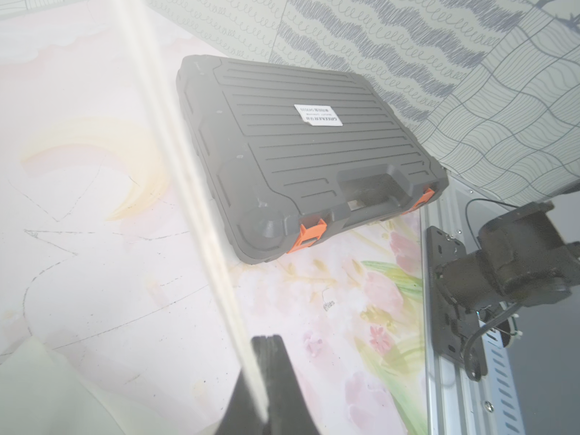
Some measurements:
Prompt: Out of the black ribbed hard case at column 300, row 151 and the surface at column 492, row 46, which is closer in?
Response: The black ribbed hard case at column 300, row 151.

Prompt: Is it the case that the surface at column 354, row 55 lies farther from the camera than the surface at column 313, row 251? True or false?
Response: True.

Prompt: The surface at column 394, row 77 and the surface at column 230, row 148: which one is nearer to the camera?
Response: Closer: the surface at column 230, row 148

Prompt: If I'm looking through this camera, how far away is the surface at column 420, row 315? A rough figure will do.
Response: Approximately 350 mm.

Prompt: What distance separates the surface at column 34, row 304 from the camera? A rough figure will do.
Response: Somewhere near 183 mm.

